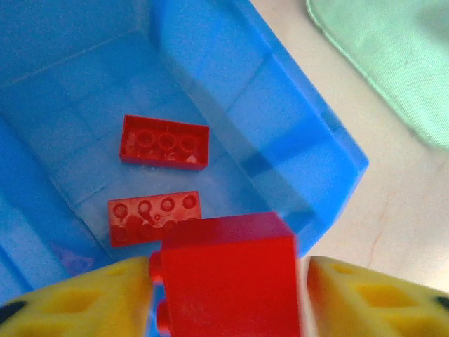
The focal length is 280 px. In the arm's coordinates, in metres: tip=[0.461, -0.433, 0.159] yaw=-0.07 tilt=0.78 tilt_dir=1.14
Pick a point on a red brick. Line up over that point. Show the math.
Red brick: at (224, 295)
Going straight down, the gripper lands at: (229, 270)
Offset right in the picture ≈ -0.007 m
Offset up in the picture ≈ -0.005 m
Picture right, in the arm's axes = (cos(yaw), sin(yaw)) = (cos(-0.07), sin(-0.07)) = (0.998, -0.070)
Picture up, in the arm's axes = (-sin(yaw), cos(yaw)) = (0.070, 0.998)
Move = offset right × picture right + offset up × picture up = -0.007 × (0.998, -0.070) + (-0.005) × (0.070, 0.998) = (-0.007, -0.005) m
New position = tip + move = (0.461, -0.433) + (-0.007, -0.005) = (0.454, -0.438) m
Distance to move = √((-0.007)² + (-0.005)²) = 0.009 m
Lined up before moving (within 0.02 m)? 0.009 < 0.02, so yes
